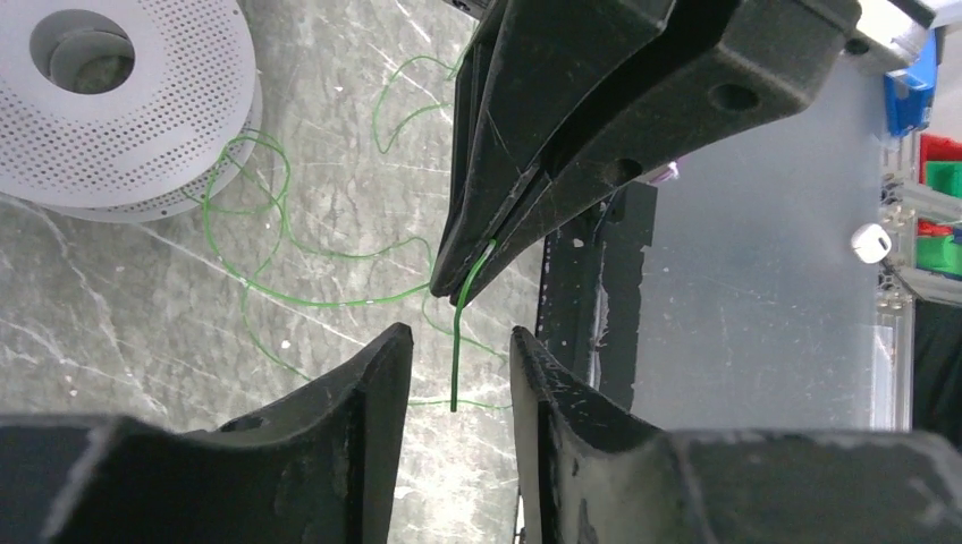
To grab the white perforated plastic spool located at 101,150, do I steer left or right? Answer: Left.
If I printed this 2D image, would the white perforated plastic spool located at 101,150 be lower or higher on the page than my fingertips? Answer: Higher.
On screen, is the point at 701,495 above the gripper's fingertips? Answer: No.
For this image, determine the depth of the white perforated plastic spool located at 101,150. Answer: ~30.7 cm.
